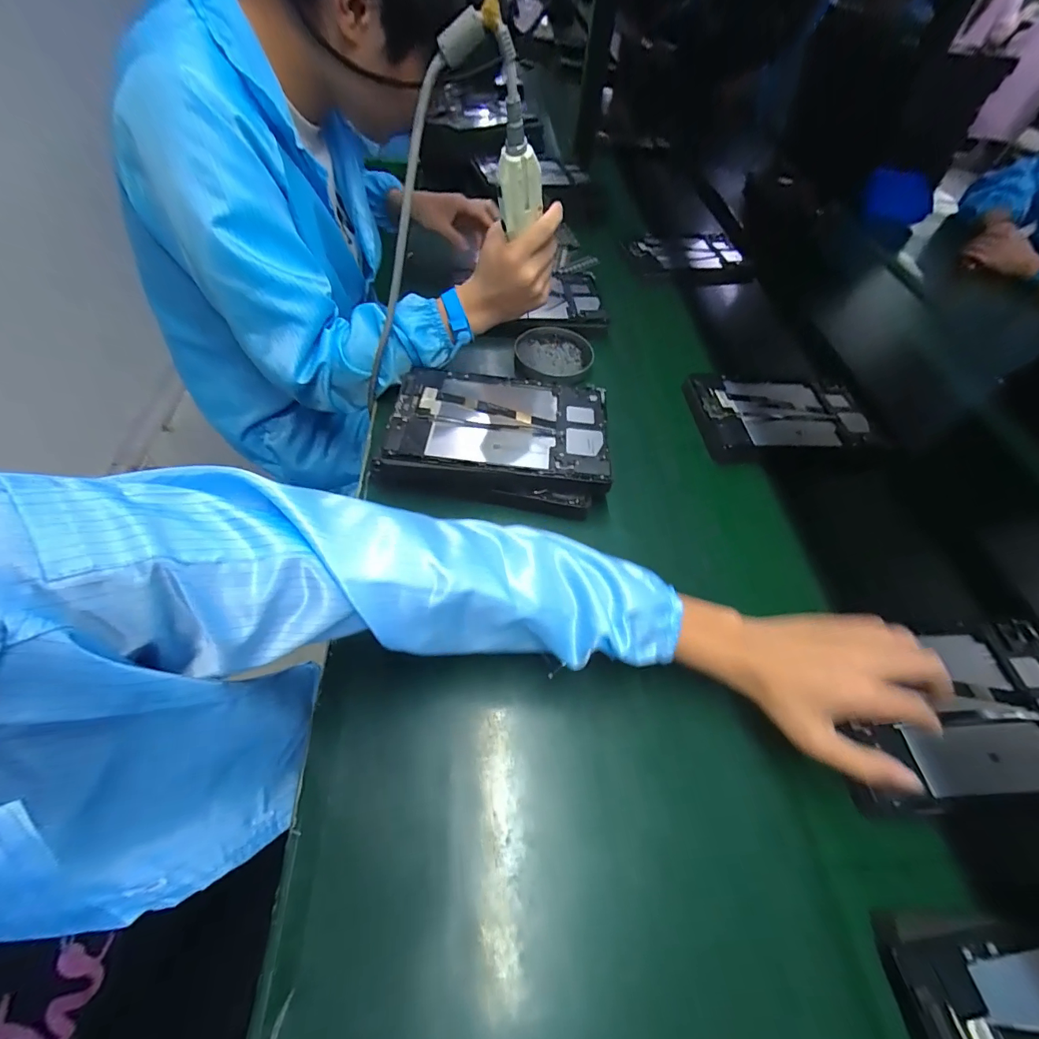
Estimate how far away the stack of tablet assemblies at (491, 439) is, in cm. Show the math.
Edge pixels: (381, 436), (611, 460)
Physical size ≈ 27.1 cm
Apparent size = √((611 - 381)² + (460 - 436)²) = 231 px
Focal length ≈ 450 px
Distance from the camera = focal length · physical size / apparent size = 450 · 27.1 / 231 = 52.8 cm
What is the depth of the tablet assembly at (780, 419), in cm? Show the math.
Edge pixels: (694, 421), (870, 421)
Physical size ≈ 24.5 cm
Apparent size = 870 - 694 = 176 px
Distance from the camera = focal length · physical size / apparent size = 450 · 24.5 / 176 = 62.6 cm
